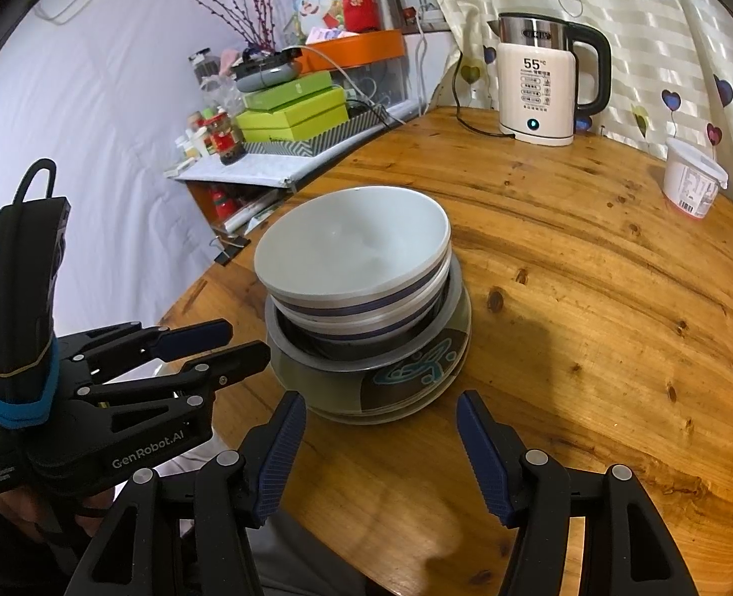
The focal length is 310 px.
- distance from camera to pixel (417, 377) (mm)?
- 176 millimetres
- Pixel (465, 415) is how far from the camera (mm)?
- 102 millimetres
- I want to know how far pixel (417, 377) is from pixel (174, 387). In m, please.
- 0.132 metres
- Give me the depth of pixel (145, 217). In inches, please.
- 34.0 inches
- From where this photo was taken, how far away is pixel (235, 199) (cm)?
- 100.1 centimetres
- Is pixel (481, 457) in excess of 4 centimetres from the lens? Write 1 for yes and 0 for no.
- 1
